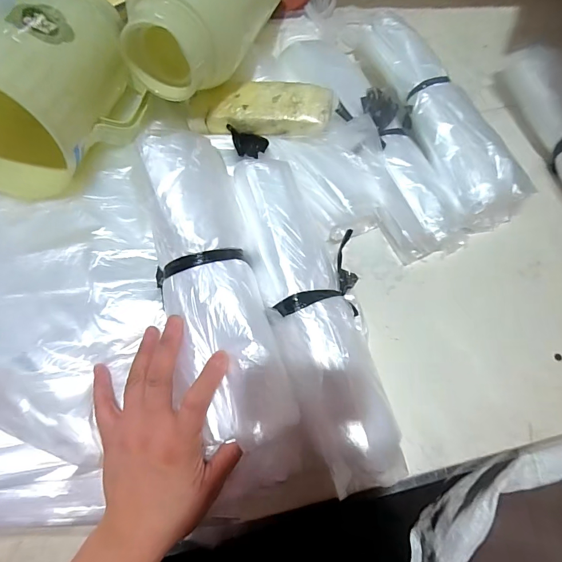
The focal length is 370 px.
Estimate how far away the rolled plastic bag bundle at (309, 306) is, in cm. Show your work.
Edge pixels: (265, 157), (369, 487)
Physical size ~ 34.3 cm
Apparent size = sqrt((369 - 265)**2 + (487 - 157)**2) = 346 px
Depth = focal length * physical size / apparent size = 370 * 34.3 / 346 = 36.7 cm
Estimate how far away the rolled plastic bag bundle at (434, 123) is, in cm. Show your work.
Edge pixels: (376, 12), (508, 219)
Physical size ~ 31.2 cm
Apparent size = sqrt((508 - 376)**2 + (219 - 12)**2) = 246 px
Depth = focal length * physical size / apparent size = 370 * 31.2 / 246 = 46.9 cm
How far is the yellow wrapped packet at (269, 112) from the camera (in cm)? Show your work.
Edge pixels: (187, 107), (334, 107)
Physical size ~ 17.7 cm
Apparent size = 334 - 187 = 147 px
Depth = focal length * physical size / apparent size = 370 * 17.7 / 147 = 44.6 cm
